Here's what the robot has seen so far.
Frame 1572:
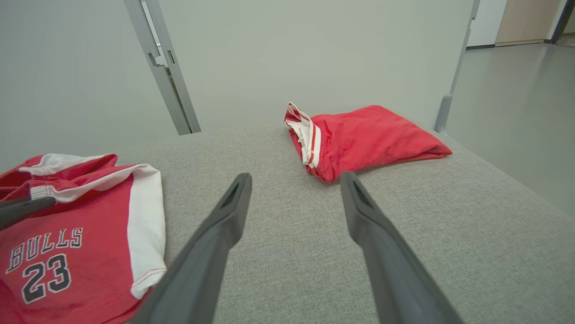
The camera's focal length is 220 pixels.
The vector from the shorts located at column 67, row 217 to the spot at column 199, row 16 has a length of 58.2 centimetres.
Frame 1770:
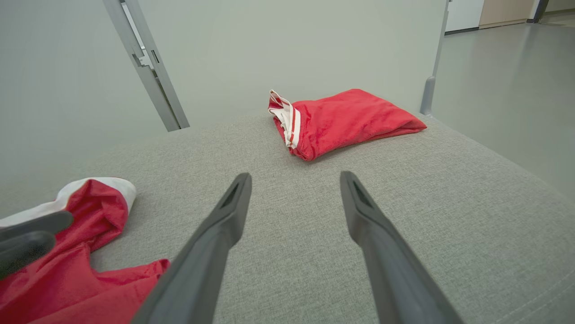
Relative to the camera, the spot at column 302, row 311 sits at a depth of 16.9 centimetres.
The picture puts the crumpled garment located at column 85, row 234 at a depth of 20.8 centimetres.
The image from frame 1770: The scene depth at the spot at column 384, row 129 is 31.6 centimetres.
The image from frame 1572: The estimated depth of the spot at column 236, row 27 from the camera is 62.4 centimetres.
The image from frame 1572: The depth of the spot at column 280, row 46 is 67.3 centimetres.
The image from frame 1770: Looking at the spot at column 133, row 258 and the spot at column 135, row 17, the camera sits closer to the spot at column 133, row 258.
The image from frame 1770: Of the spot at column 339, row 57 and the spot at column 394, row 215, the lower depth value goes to the spot at column 394, row 215.
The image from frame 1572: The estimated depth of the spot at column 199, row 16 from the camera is 59.3 centimetres.
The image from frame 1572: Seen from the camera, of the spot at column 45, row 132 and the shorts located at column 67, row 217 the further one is the spot at column 45, row 132.
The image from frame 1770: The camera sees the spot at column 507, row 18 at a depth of 294.6 centimetres.
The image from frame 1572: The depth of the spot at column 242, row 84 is 71.2 centimetres.
